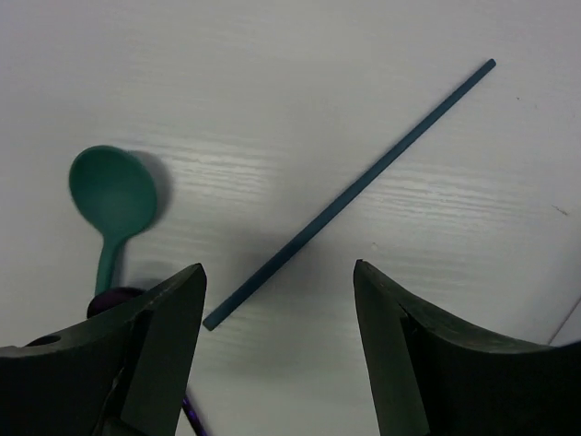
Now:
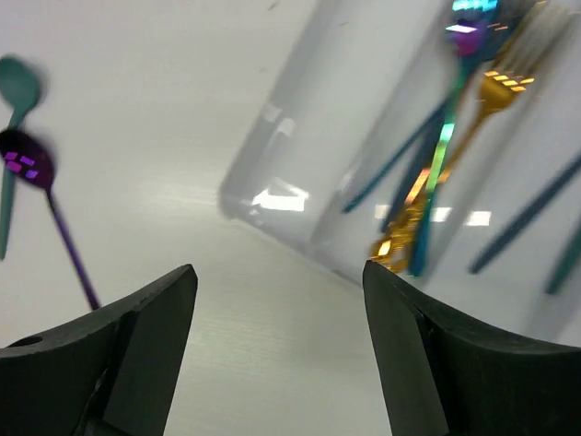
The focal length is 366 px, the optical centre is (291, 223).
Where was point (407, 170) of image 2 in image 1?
out of view
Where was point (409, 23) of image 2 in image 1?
out of view
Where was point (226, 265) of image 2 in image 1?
out of view
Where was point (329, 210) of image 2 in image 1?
out of view
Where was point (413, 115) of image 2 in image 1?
out of view
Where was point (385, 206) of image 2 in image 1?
out of view
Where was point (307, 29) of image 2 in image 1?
out of view
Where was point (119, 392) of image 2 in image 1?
on the gripper
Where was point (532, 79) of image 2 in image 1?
out of view
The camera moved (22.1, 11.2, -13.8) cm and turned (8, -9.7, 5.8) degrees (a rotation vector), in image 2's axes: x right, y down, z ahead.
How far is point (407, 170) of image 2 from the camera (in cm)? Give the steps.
In image 1: out of view, so can't triangulate
Depth by eye ≈ 26.5 cm
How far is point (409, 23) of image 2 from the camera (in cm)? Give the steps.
In image 1: out of view, so can't triangulate
Depth by eye ≈ 26.6 cm
